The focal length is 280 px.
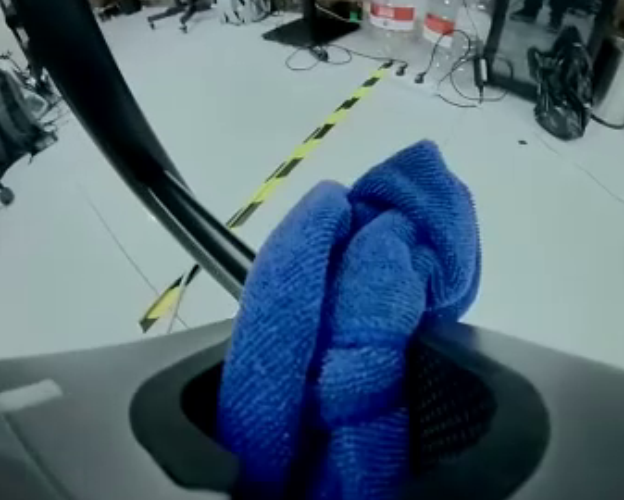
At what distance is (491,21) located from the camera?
1.971ft

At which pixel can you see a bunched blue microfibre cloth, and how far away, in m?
(352,269), 0.087 m

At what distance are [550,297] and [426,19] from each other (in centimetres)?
93.5

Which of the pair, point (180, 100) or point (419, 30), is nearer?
point (419, 30)

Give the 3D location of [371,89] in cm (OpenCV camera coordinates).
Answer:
(19.9, -54.5, 84.3)

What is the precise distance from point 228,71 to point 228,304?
3.305 feet

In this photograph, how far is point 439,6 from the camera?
2.126ft

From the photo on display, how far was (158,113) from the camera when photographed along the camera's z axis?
0.933 metres

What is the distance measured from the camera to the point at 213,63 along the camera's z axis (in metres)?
1.095

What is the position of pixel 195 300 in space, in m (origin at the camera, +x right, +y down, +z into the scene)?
(-0.231, 0.106, 0.562)

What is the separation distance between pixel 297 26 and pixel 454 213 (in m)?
1.532

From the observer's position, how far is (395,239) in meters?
0.089

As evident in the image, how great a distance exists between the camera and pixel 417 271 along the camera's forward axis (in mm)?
91

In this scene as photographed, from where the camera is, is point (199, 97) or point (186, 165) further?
point (199, 97)

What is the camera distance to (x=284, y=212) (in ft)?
2.088

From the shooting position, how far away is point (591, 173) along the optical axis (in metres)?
0.560

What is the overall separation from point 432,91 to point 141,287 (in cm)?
101.7

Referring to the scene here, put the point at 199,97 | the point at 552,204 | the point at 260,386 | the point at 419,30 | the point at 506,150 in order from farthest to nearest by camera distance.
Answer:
the point at 199,97 → the point at 419,30 → the point at 506,150 → the point at 552,204 → the point at 260,386
